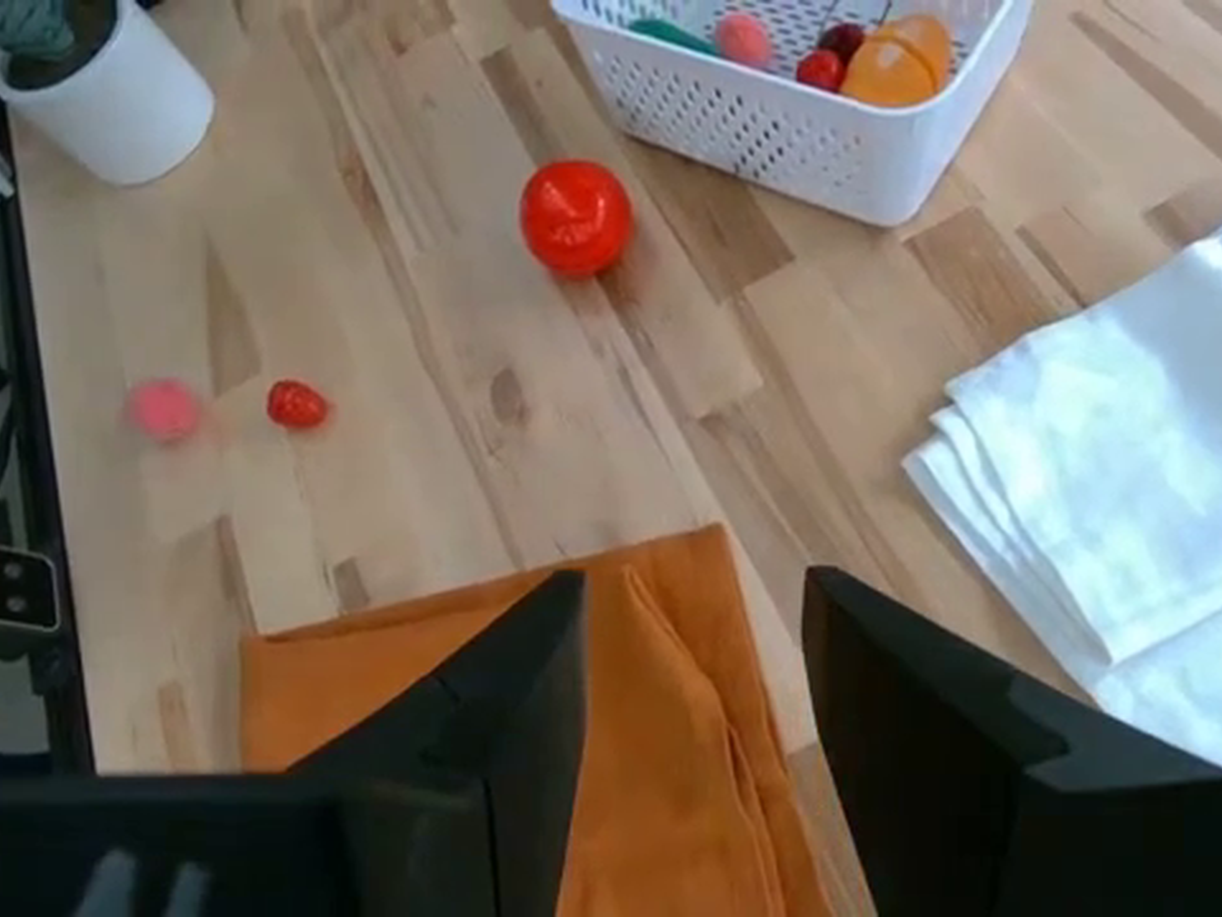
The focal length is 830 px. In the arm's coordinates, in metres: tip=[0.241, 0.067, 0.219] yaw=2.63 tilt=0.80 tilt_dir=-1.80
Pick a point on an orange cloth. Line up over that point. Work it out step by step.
Orange cloth: pixel (691, 831)
Where the gripper would land: (825, 737)
Gap right in the picture ≈ -0.051 m
Gap up in the picture ≈ -0.033 m
Picture right, in the arm's axes = (cos(yaw), sin(yaw)) = (cos(2.63), sin(2.63)) = (-0.872, 0.490)
Picture up, in the arm's axes = (-sin(yaw), cos(yaw)) = (-0.490, -0.872)
Move = gap right × picture right + gap up × picture up = -0.051 × (-0.872, 0.490) + (-0.033) × (-0.490, -0.872) = (0.061, 0.004) m
New position = tip + move = (0.241, 0.067) + (0.061, 0.004) = (0.302, 0.071) m
Length of the move = √(0.061² + 0.004²) = 0.061 m
Lined up before the move (within 0.02 m)? 0.061 ≥ 0.02, so no
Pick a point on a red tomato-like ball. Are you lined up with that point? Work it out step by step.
Red tomato-like ball: pixel (576, 205)
Where the gripper would land: (825, 737)
Gap right in the picture ≈ -0.092 m
Gap up in the picture ≈ 0.235 m
Picture right, in the arm's axes = (cos(yaw), sin(yaw)) = (cos(2.63), sin(2.63)) = (-0.872, 0.490)
Picture up, in the arm's axes = (-sin(yaw), cos(yaw)) = (-0.490, -0.872)
Move = gap right × picture right + gap up × picture up = -0.092 × (-0.872, 0.490) + 0.235 × (-0.490, -0.872) = (-0.035, -0.250) m
New position = tip + move = (0.241, 0.067) + (-0.035, -0.250) = (0.206, -0.183) m
Length of the move = √((-0.035)² + (-0.250)²) = 0.252 m
Lined up (within 0.02 m)? 0.252 ≥ 0.02, so no
